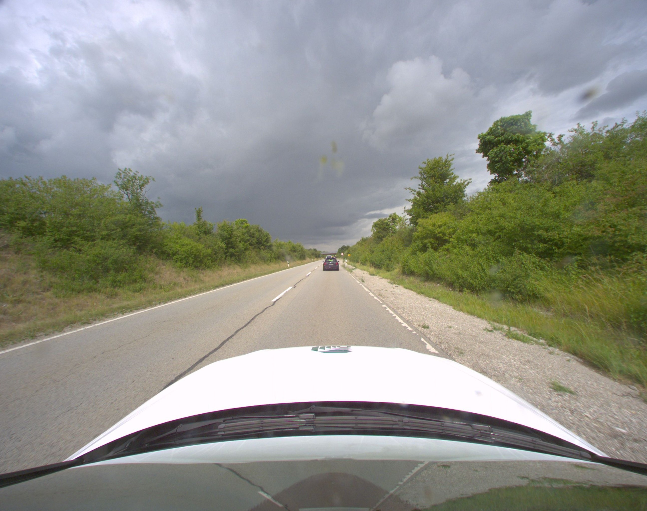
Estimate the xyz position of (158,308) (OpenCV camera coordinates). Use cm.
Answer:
(-532, 170, 762)

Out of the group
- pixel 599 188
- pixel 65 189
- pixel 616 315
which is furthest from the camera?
pixel 65 189

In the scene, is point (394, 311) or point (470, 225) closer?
point (394, 311)

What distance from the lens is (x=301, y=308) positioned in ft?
23.6

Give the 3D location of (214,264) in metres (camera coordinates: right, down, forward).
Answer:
(-10.35, 0.98, 22.07)

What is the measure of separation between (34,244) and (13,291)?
14.3 feet

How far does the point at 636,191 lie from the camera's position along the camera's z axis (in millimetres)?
6163

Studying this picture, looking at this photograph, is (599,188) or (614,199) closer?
(614,199)

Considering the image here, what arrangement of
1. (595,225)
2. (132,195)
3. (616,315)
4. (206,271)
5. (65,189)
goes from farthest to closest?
1. (206,271)
2. (132,195)
3. (65,189)
4. (595,225)
5. (616,315)

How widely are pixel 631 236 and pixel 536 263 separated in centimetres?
223

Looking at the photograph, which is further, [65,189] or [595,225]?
[65,189]

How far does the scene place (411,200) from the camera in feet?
73.0

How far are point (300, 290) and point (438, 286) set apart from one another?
654 cm

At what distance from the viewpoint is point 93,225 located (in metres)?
13.1

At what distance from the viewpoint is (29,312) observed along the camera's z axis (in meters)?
7.33

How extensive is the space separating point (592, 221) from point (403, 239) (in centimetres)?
2279

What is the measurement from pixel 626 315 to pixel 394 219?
3815cm

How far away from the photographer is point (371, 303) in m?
7.89

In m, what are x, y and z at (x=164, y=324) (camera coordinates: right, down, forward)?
(-3.86, 1.64, 5.71)

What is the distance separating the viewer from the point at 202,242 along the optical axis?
21.8m

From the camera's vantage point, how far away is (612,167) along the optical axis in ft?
25.7

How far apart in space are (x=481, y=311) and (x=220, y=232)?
84.5 feet

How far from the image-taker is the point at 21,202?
1103 cm
